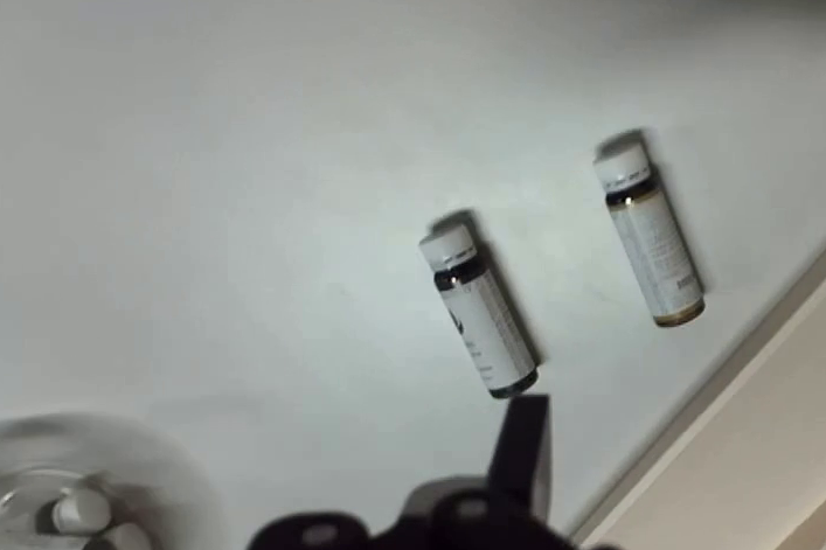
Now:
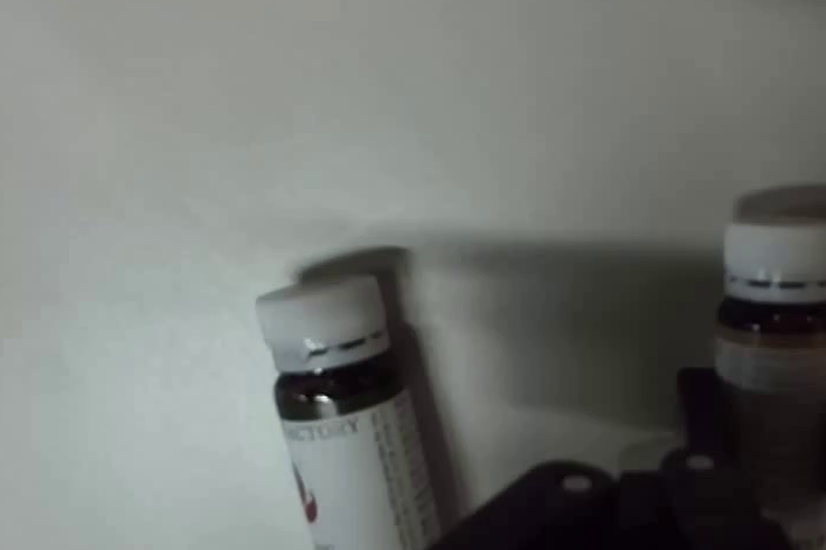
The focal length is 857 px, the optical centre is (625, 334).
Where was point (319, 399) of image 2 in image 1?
[452, 280]
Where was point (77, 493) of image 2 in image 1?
[359, 344]
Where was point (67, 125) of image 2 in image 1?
[322, 185]
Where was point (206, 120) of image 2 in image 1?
[377, 170]
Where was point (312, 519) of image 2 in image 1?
[461, 331]
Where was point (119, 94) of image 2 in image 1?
[340, 167]
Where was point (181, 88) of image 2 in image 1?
[364, 158]
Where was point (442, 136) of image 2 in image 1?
[478, 154]
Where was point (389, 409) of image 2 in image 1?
[482, 279]
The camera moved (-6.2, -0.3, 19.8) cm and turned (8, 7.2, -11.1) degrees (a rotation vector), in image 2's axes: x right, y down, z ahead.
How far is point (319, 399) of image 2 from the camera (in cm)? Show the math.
In image 1: (452, 280)
Lens distortion: small
Without the rotation = (452, 280) rotated by (-8, -7.2, 11.1) degrees = (340, 355)
Disparity in y = 355 - 399 = -44 px
Pixels from centre = 355 - 334 = 21 px
Depth = (focal length × move down - pixels from centre × move ahead) / disparity = (857 × (-0.3) - 21 × 19.8) / (-44) = (-257.1 - 415.8) / (-44) = -672.9 / (-44) = 15.3 cm
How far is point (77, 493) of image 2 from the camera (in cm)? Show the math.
In image 1: (359, 344)
Lens distortion: small
Without the rotation = (359, 344) rotated by (-8, -7.2, 11.1) degrees = (225, 402)
Disparity in x = 225 - 77 = 148 px
Pixels from centre = 225 - 625 = -400 px
Depth = (focal length × move right - pixels from centre × move ahead) / disparity = (857 × (-6.2) - (-400) × 19.8) / 148 = (-5313.4 - (-7920)) / 148 = 2606.6 / 148 = 17.6 cm
